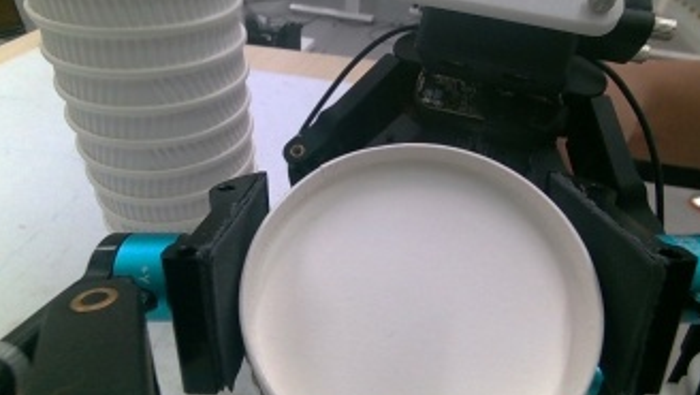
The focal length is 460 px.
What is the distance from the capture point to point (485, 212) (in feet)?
0.280

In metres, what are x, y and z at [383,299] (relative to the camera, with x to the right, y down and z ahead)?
(0.006, 0.018, 0.080)

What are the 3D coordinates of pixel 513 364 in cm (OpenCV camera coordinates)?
(2.7, 2.8, 7.5)

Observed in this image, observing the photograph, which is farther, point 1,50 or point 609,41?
point 1,50

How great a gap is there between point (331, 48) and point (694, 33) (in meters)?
2.351

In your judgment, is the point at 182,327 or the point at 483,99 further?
the point at 483,99

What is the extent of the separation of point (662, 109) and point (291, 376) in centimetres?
25.8

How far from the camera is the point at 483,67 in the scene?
124 mm

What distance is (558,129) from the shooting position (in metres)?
0.142

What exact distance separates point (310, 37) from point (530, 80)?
2568 mm

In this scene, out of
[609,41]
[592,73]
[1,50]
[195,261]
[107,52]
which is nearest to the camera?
[195,261]

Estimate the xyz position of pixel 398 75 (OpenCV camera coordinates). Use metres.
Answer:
(0.016, -0.041, 0.155)

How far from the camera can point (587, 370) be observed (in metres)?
0.071

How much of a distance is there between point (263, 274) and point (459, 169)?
4.1cm

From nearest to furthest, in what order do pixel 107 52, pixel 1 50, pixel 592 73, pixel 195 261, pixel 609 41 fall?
pixel 195 261, pixel 609 41, pixel 592 73, pixel 107 52, pixel 1 50

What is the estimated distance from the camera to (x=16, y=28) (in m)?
2.175

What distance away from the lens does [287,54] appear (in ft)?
1.811

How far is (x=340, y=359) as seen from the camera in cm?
7.6

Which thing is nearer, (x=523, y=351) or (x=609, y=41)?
(x=523, y=351)

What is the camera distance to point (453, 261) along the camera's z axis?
8.2 cm

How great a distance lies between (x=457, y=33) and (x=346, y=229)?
65mm

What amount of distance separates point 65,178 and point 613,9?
35.4 centimetres

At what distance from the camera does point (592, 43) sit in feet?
0.390
